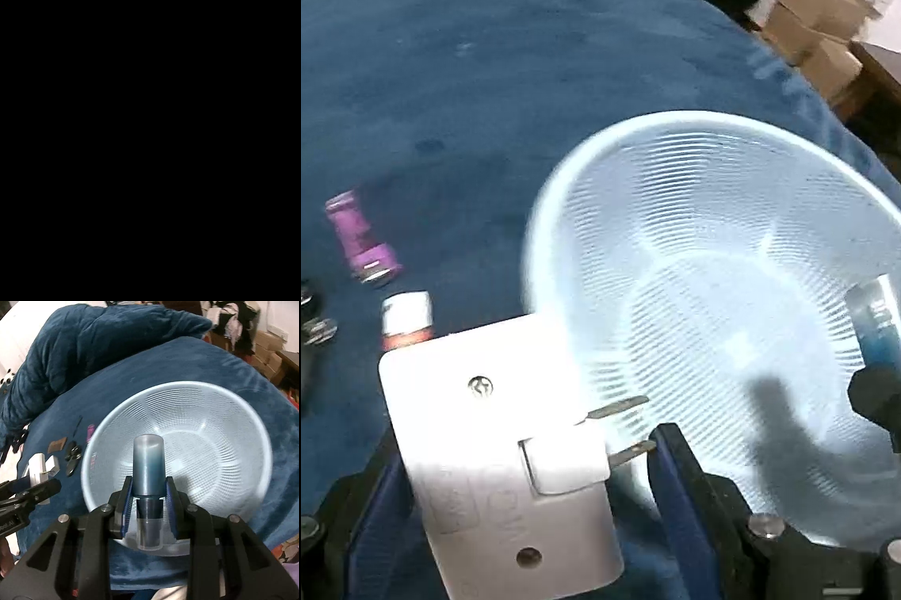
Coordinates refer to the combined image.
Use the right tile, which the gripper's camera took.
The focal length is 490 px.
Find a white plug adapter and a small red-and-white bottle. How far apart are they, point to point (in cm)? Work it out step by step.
White plug adapter: pixel (503, 480), depth ≈ 9.7 cm
Small red-and-white bottle: pixel (406, 321), depth ≈ 26.2 cm
Offset across the image ≈ 7.2 cm
Depth offset = 26.2 − 9.7 = 16.5 cm
Distance = √(offset across the image² + depth offset²) = √(7.2² + 16.5²) = 18.0 cm
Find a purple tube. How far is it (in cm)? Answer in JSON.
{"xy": [361, 237], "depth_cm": 28.8}
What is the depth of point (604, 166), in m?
0.26
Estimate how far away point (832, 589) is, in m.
0.06
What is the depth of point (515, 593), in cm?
9.3
